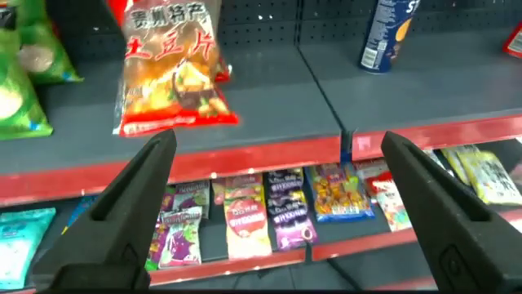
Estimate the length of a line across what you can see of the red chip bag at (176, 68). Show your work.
Actual size: about 16.9 cm
Edge pixels: (124, 68), (226, 68)
Size in the image = 226 - 124 = 102 px
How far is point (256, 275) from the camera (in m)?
0.988
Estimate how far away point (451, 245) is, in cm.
8.4
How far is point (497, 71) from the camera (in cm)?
52.5
